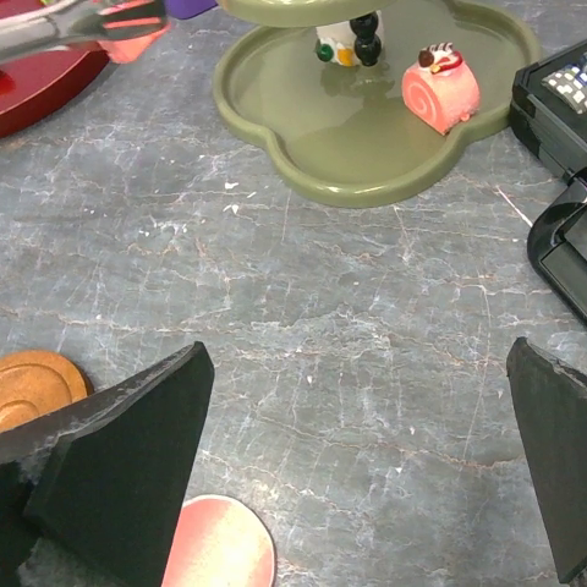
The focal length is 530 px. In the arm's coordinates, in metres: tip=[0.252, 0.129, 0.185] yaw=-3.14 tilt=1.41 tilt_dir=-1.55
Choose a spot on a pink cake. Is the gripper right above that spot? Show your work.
Pink cake: at (440, 86)
Going straight down, the gripper lands at: (401, 477)
Gap right in the image ≈ 0.041 m
Gap up in the image ≈ 0.264 m
Image right, in the arm's axes = (cos(yaw), sin(yaw)) = (cos(-3.14), sin(-3.14)) = (-1.000, -0.002)
Image up, in the arm's axes = (-sin(yaw), cos(yaw)) = (0.002, -1.000)
Move = gap right · image right + gap up · image up = 0.041 · (-1.000, -0.002) + 0.264 · (0.002, -1.000) = (-0.040, -0.264) m
New position = tip + move = (0.252, 0.129) + (-0.040, -0.264) = (0.212, -0.135) m
Length of the move = √((-0.040)² + (-0.264)²) = 0.267 m
Lined up (within 0.02 m)? 0.267 ≥ 0.02, so no
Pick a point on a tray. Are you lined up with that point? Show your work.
Tray: at (357, 153)
Going straight down, the gripper lands at: (401, 477)
Gap right in the image ≈ -0.026 m
Gap up in the image ≈ 0.245 m
Image right, in the arm's axes = (cos(yaw), sin(yaw)) = (cos(-3.14), sin(-3.14)) = (-1.000, -0.002)
Image up, in the arm's axes = (-sin(yaw), cos(yaw)) = (0.002, -1.000)
Move = gap right · image right + gap up · image up = -0.026 · (-1.000, -0.002) + 0.245 · (0.002, -1.000) = (0.026, -0.245) m
New position = tip + move = (0.252, 0.129) + (0.026, -0.245) = (0.278, -0.116) m
Length of the move = √(0.026² + (-0.245)²) = 0.246 m
Lined up (within 0.02 m)? 0.246 ≥ 0.02, so no
